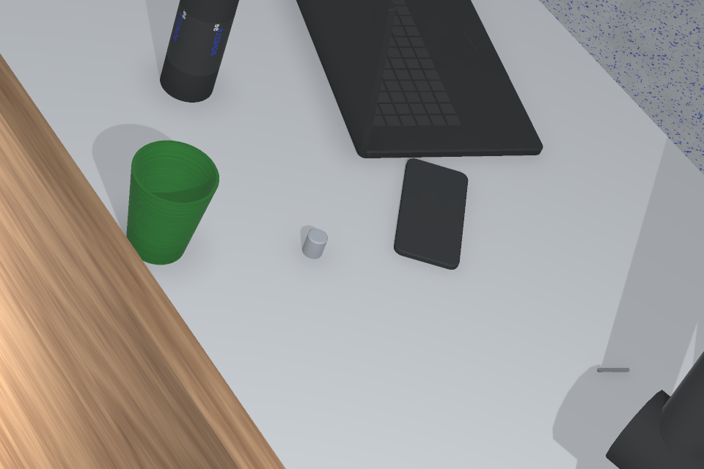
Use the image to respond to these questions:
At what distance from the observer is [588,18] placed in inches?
128.34

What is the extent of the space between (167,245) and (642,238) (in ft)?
1.860

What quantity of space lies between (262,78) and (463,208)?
27.6cm

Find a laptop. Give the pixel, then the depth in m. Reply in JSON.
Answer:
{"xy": [422, 79], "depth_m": 1.874}

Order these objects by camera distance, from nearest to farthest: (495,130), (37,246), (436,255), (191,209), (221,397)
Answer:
(221,397) → (37,246) → (191,209) → (436,255) → (495,130)

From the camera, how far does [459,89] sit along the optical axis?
1.882m

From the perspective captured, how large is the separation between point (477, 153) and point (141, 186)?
1.530 feet

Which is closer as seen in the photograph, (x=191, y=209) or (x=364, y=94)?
(x=191, y=209)

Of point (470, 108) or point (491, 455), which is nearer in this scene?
point (491, 455)

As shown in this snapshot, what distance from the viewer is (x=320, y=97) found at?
1.821 m

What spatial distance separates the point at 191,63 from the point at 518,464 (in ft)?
1.814

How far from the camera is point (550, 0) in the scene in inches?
128.59

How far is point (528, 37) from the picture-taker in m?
2.008

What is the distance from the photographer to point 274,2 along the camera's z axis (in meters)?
1.915

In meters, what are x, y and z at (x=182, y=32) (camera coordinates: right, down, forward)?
(-0.179, -0.214, 1.694)

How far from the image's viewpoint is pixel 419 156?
1.795 m

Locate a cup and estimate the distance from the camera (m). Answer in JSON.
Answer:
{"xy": [171, 181], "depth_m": 1.589}

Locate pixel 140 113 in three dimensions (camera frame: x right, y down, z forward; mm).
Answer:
(-228, -130, 1723)

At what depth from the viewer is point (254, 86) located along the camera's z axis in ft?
5.916
